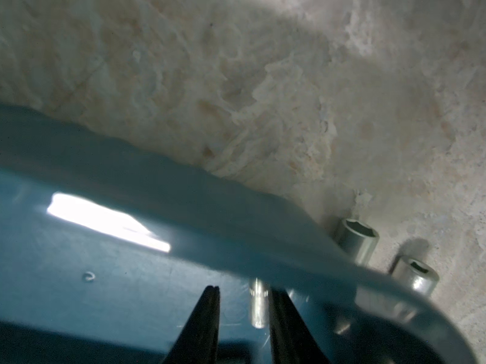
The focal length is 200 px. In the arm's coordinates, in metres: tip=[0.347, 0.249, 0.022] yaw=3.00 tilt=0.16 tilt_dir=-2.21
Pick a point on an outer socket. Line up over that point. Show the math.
Outer socket: pixel (356, 237)
Where the gripper would land: (238, 274)
Gap right in the picture ≈ 0.054 m
Gap up in the picture ≈ 0.026 m
Picture right, in the arm's axes = (cos(yaw), sin(yaw)) = (cos(3.00), sin(3.00)) = (-0.990, 0.141)
Picture up, in the arm's axes = (-sin(yaw), cos(yaw)) = (-0.141, -0.990)
Move = gap right × picture right + gap up × picture up = 0.054 × (-0.990, 0.141) + 0.026 × (-0.141, -0.990) = (-0.057, -0.018) m
Target = tip + move = (0.347, 0.249) + (-0.057, -0.018) = (0.290, 0.231) m
Length of the move = √((-0.057)² + (-0.018)²) = 0.060 m
Lined up already (within 0.02 m)? 0.060 ≥ 0.02, so no
